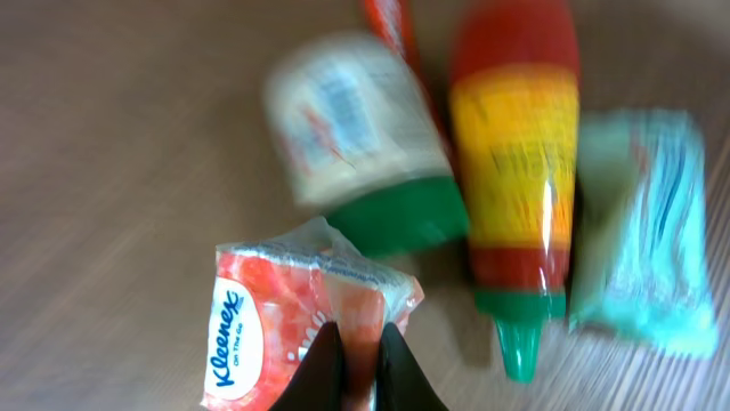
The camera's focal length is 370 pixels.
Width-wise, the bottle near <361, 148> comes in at 71 millimetres.
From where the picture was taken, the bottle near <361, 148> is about 161 millimetres away.
